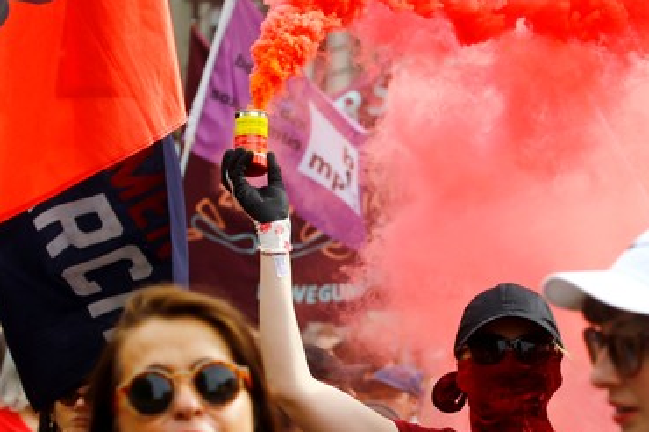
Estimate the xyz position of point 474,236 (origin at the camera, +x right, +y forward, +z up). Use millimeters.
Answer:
(966, 25655, -130)

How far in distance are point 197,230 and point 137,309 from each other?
20.0 metres

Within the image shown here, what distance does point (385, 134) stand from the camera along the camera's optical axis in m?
27.7

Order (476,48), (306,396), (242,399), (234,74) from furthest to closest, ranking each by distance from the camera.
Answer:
(234,74), (476,48), (306,396), (242,399)

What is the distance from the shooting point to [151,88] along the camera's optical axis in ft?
37.2

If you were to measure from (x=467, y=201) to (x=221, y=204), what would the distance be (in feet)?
7.71

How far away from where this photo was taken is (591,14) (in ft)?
63.1

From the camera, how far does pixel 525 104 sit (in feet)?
76.3

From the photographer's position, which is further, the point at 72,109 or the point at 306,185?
the point at 306,185

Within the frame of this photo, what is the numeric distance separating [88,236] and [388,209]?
15.8 meters

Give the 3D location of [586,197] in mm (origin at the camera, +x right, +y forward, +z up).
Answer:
(1534, 23296, 108)

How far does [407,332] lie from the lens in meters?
26.2

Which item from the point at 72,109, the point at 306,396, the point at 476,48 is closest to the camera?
the point at 306,396

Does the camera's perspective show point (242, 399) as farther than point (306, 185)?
No

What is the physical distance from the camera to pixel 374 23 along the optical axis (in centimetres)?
2140

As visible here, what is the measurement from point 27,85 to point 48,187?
1.21 ft

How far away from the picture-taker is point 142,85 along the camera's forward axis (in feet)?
37.1

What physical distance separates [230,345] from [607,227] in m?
16.8

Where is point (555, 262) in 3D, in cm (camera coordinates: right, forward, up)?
(139, 2394, -28)

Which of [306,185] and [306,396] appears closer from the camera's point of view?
[306,396]

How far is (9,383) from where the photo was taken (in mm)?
15523

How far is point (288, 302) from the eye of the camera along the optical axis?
28.8 feet

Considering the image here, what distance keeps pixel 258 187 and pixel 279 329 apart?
3.01 ft
